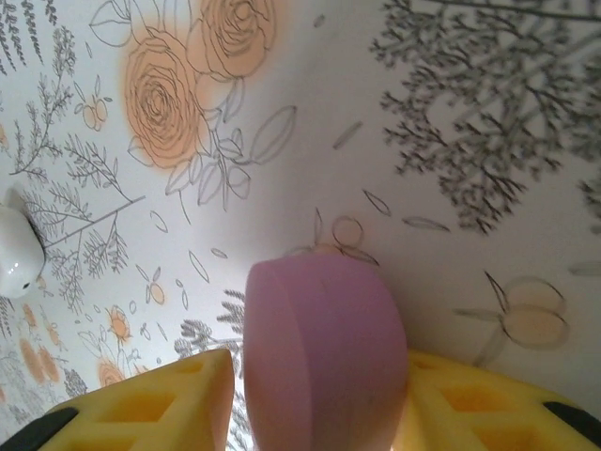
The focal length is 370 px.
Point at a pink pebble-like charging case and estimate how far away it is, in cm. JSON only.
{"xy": [326, 364], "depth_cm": 6.8}
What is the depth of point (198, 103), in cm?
11.1
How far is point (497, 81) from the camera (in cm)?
6.6
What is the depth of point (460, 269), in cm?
7.8
